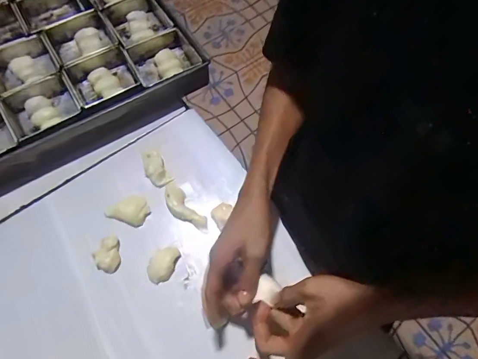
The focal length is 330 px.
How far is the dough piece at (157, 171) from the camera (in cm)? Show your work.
Edge pixels: (146, 151), (163, 186)
True size ≈ 6.2 cm
Size in the image = √((163 - 146)² + (186 - 151)²) = 39 px
Depth = focal length × true size / size in the image = 330 × 6.2 / 39 = 52.5 cm
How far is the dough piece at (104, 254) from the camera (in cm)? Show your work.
Edge pixels: (110, 235), (110, 273)
True size ≈ 5.6 cm
Size in the image = 273 - 235 = 38 px
Depth = focal length × true size / size in the image = 330 × 5.6 / 38 = 48.6 cm
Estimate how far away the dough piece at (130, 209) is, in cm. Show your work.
Edge pixels: (104, 211), (150, 211)
True size ≈ 7.1 cm
Size in the image = 150 - 104 = 46 px
Depth = focal length × true size / size in the image = 330 × 7.1 / 46 = 50.9 cm
